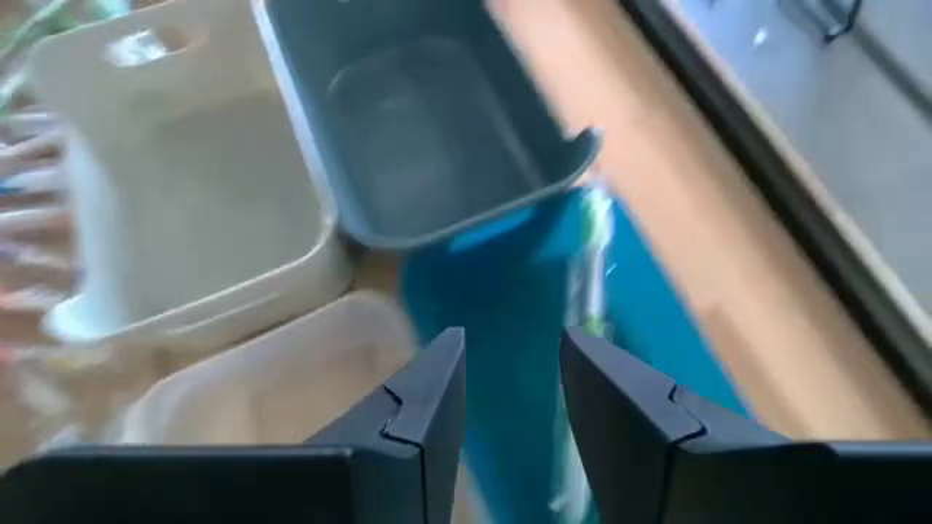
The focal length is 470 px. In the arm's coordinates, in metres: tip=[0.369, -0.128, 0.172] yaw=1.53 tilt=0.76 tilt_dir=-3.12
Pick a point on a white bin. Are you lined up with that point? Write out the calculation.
White bin: at (211, 253)
Spot straight below the gripper: (509, 413)
Offset right in the image ≈ -0.191 m
Offset up in the image ≈ 0.096 m
Image right, in the arm's axes = (cos(yaw), sin(yaw)) = (cos(1.53), sin(1.53)) = (0.041, 0.999)
Image up, in the arm's axes = (-sin(yaw), cos(yaw)) = (-0.999, 0.041)
Move = offset right * image right + offset up * image up = -0.191 * (0.041, 0.999) + 0.096 * (-0.999, 0.041) = (-0.104, -0.187) m
Goal = tip + move = (0.369, -0.128) + (-0.104, -0.187) = (0.265, -0.315) m
Length of the move = sqrt((-0.104)^2 + (-0.187)^2) = 0.214 m
Lined up (within 0.02 m)? 0.214 >= 0.02, so no
